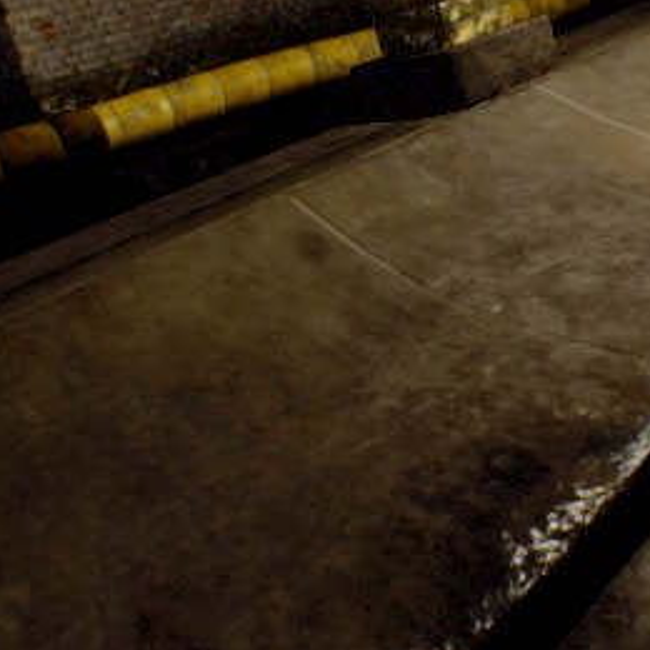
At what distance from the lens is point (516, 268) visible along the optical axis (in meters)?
2.14

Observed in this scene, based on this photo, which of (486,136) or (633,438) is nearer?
(633,438)

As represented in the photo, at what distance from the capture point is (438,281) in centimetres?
213

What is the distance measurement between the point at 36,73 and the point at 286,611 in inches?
259

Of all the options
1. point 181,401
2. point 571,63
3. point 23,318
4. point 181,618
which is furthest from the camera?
point 571,63

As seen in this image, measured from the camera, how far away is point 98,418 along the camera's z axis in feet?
5.94

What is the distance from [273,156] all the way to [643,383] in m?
1.98

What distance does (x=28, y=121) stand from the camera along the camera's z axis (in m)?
6.90

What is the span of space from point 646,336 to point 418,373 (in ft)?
1.66

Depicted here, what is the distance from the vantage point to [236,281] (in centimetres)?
213

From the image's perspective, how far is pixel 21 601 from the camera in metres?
1.49

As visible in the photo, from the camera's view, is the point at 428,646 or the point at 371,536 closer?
the point at 428,646

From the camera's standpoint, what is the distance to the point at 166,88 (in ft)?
21.3

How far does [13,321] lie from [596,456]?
137cm

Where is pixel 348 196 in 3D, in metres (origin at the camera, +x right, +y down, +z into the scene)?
(0.08, -0.41, 2.42)

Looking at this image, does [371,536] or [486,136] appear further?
[486,136]

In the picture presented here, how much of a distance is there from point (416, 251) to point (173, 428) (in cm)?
84

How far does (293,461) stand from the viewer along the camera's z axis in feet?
5.42

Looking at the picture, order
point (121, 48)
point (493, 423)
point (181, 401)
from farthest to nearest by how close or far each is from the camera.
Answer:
point (121, 48), point (181, 401), point (493, 423)

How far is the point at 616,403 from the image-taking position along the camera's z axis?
1552mm

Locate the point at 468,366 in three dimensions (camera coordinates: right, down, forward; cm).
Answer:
(33, 8, 180)

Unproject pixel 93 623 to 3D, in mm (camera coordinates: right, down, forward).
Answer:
(-357, 451, 1416)

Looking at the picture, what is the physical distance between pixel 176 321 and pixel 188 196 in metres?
0.99
